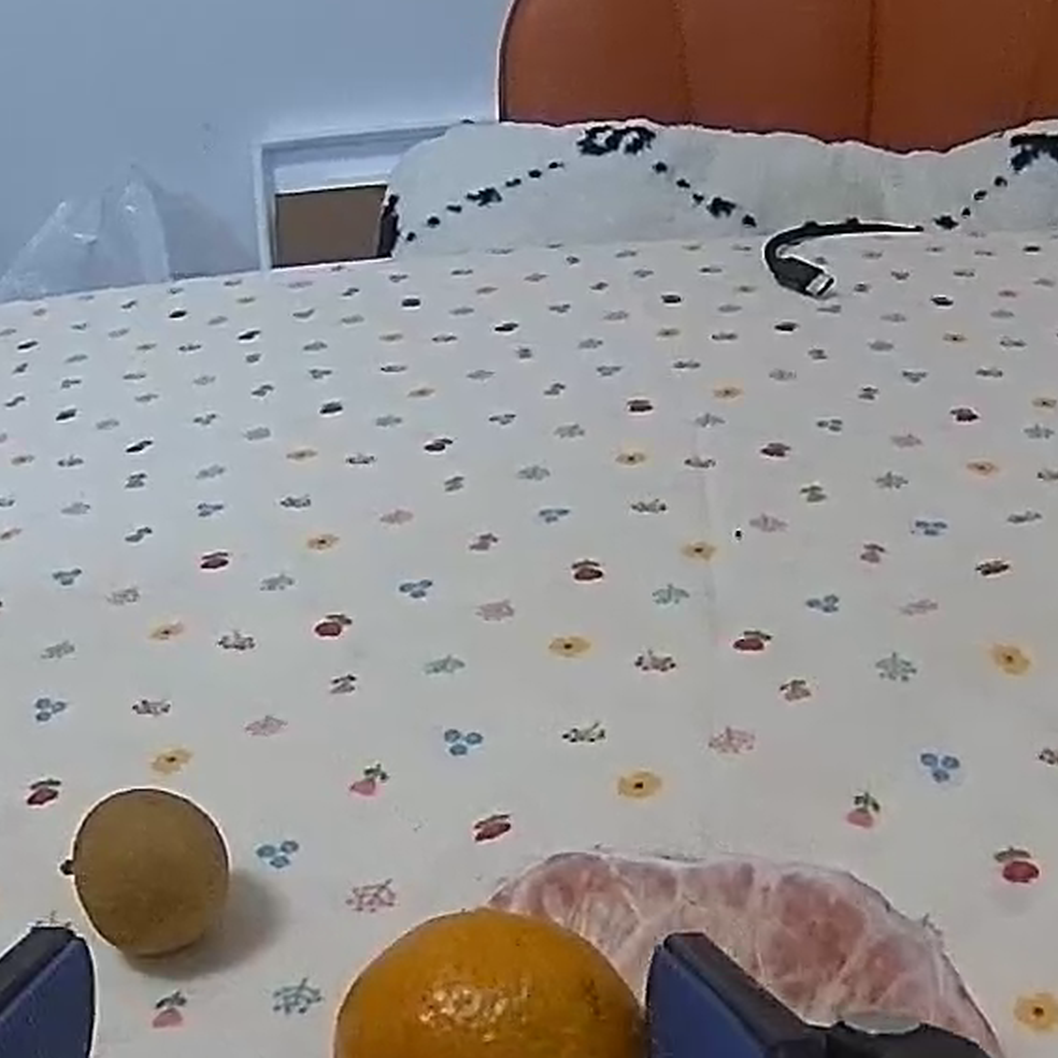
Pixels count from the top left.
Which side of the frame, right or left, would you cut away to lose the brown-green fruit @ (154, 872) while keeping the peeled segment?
Left
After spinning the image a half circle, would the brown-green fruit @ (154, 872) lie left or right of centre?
Right
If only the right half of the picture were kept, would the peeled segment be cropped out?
No
